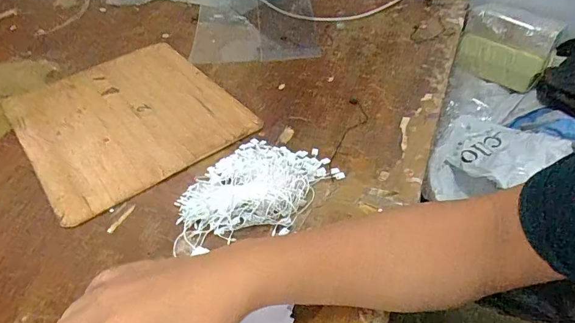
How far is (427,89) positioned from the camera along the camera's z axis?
1.815 feet

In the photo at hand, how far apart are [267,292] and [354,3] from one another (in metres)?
0.609

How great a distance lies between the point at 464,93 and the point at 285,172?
885 millimetres

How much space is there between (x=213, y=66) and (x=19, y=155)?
28.0cm

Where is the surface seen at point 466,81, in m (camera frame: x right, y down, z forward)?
(0.494, -0.222, 1.155)

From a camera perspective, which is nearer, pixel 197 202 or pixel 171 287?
pixel 171 287

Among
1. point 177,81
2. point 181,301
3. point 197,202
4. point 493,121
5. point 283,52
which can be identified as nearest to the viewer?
point 181,301

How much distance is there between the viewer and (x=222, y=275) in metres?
0.279

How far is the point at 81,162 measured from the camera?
0.476 m

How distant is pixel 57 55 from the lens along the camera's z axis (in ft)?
2.189

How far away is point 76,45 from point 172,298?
577 mm

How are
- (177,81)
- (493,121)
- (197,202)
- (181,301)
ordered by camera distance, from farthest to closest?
(493,121), (177,81), (197,202), (181,301)

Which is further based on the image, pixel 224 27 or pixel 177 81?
pixel 224 27

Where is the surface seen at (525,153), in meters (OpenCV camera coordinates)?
(0.478, -0.015, 0.840)

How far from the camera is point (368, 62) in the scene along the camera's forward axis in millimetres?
606

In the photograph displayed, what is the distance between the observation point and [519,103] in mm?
1105

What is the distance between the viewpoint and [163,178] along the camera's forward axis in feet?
1.512

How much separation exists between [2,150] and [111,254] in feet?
0.761

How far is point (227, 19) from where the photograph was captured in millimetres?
726

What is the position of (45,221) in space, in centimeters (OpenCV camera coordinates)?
(-24.5, 6.1, 42.0)

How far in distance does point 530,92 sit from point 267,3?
78.1 centimetres

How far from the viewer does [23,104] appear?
22.13 inches

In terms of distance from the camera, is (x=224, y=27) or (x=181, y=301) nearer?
(x=181, y=301)
